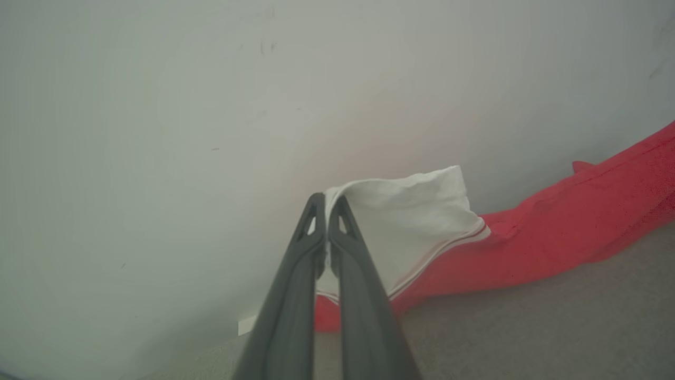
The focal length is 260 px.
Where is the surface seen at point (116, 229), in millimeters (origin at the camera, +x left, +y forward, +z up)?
(299, 339, -66)

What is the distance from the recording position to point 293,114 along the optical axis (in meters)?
0.347

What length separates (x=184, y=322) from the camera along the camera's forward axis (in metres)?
0.403

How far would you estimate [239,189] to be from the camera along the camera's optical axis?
15.19 inches

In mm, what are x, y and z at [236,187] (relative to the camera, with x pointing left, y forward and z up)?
(150, 384, -9)

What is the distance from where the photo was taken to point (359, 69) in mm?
332

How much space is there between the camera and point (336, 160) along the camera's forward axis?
1.290 feet

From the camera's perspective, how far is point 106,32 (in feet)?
0.864

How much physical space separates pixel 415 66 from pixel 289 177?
23.6 cm

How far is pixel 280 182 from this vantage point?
1.295ft

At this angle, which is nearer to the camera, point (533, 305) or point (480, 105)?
point (533, 305)

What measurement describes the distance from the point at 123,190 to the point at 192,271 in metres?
0.150

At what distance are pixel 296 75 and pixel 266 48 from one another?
45 millimetres

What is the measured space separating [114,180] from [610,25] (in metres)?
0.750

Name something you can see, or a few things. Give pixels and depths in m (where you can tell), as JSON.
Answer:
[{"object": "pale wall", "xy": [158, 105], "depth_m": 0.311}, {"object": "white sleeve", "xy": [411, 210]}]

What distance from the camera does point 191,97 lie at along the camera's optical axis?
31.4 cm

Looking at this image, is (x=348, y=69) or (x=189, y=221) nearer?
(x=348, y=69)

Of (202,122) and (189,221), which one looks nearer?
(202,122)
